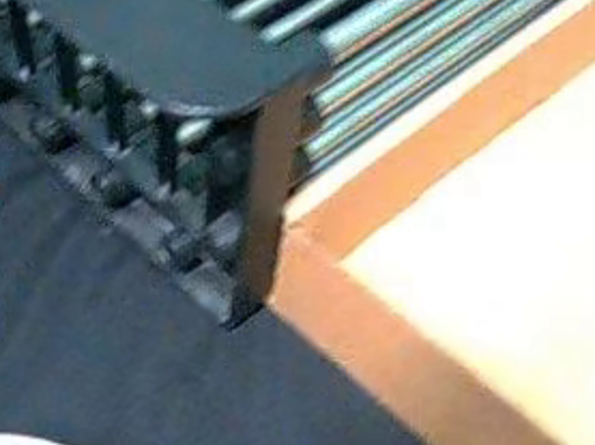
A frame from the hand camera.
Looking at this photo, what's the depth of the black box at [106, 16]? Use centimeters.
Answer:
18.4
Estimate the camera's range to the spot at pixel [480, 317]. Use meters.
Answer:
0.247
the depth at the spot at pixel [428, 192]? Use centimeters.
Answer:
27.5
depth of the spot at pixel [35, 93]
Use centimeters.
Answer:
26.1
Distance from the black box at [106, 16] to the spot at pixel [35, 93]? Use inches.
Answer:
3.4
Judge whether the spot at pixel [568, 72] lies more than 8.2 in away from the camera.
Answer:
yes
